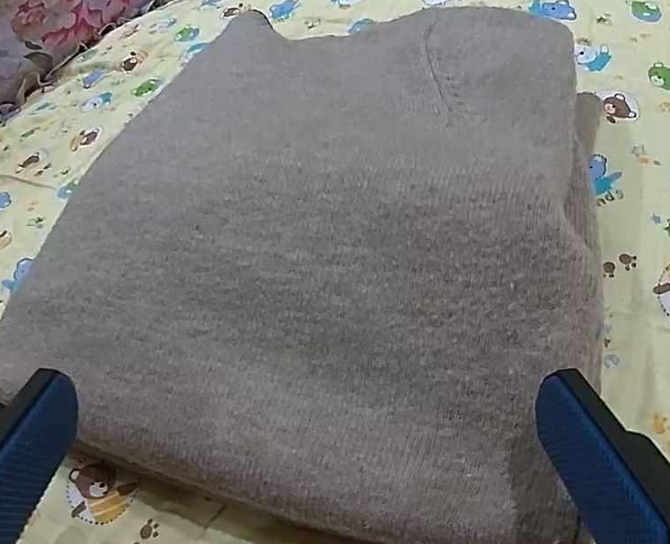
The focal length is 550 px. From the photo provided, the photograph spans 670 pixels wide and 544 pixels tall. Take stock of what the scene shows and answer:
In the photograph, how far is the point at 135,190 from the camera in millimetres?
204

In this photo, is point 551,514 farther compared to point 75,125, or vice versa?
point 75,125

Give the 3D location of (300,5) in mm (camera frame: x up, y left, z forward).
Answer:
(229, 28, 440)

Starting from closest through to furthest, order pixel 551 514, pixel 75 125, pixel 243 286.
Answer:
pixel 551 514, pixel 243 286, pixel 75 125

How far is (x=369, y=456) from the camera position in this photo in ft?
0.449

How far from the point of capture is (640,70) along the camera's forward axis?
283 mm

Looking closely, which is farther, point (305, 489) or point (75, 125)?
point (75, 125)

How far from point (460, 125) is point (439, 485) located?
0.131m

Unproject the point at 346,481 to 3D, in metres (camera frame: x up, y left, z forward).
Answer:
(-0.054, -0.003, 0.135)

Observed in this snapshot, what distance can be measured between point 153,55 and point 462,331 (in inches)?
17.72

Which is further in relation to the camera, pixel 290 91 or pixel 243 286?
pixel 290 91

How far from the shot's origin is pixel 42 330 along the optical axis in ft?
0.626

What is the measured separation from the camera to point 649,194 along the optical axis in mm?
226

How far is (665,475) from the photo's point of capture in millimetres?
73

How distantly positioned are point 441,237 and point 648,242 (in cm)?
11.4

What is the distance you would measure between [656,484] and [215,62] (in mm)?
293

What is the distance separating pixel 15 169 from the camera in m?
0.400

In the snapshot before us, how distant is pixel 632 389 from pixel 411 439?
89 millimetres

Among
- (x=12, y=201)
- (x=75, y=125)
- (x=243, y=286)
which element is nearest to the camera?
(x=243, y=286)

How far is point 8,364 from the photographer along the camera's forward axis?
0.192m

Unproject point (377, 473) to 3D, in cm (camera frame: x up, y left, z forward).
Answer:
(-5.1, -1.1, 13.4)

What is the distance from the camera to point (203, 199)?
190 millimetres

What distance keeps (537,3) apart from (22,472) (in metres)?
0.404
